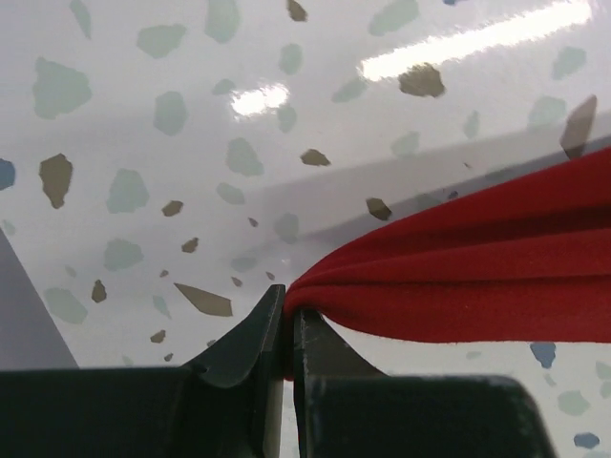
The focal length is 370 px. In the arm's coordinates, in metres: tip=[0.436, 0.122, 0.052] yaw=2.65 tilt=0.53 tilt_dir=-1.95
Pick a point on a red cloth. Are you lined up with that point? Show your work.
Red cloth: pixel (508, 261)
Spot straight below the gripper: (299, 257)
Gap right in the image ≈ 0.085 m
Gap up in the image ≈ 0.014 m
Image right, in the arm's axes = (cos(yaw), sin(yaw)) = (cos(2.65), sin(2.65)) = (-0.882, 0.472)
Image up, in the arm's axes = (-sin(yaw), cos(yaw)) = (-0.472, -0.882)
Move = gap right × image right + gap up × image up = 0.085 × (-0.882, 0.472) + 0.014 × (-0.472, -0.882) = (-0.082, 0.028) m
Goal = tip + move = (0.436, 0.122) + (-0.082, 0.028) = (0.354, 0.150) m
Length of the move = √((-0.082)² + 0.028²) = 0.087 m
Lined up (within 0.02 m)? 0.087 ≥ 0.02, so no
